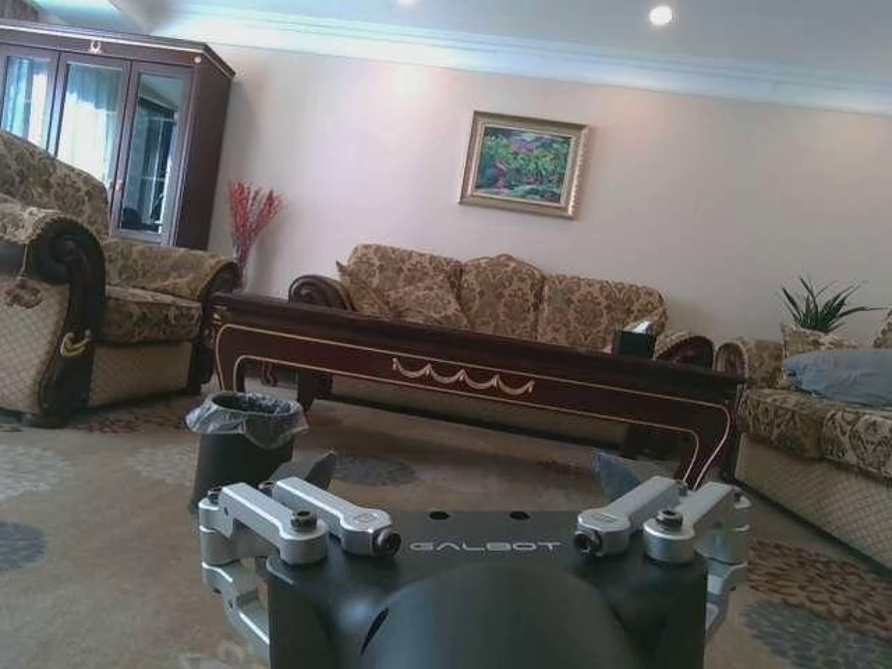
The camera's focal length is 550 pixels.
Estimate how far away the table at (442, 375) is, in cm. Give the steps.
Physical size ≈ 169.5 cm
Opposite edges: (214, 329), (733, 434)
Size in the image = sqrt((733 - 214)^2 + (434 - 329)^2) = 530 px
Depth = focal length * physical size / size in the image = 550 * 169.5 / 530 = 175.9 cm
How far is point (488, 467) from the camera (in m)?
2.11
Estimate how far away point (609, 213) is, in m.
3.72
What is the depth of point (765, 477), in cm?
215.9
